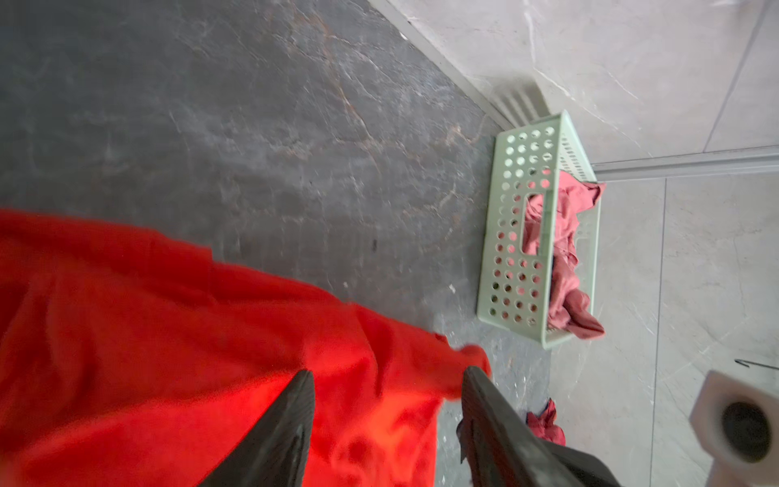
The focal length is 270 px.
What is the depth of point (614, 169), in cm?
61.0
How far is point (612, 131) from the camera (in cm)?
45.7
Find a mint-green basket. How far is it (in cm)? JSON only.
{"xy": [539, 149], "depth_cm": 32.1}
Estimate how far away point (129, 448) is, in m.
0.11
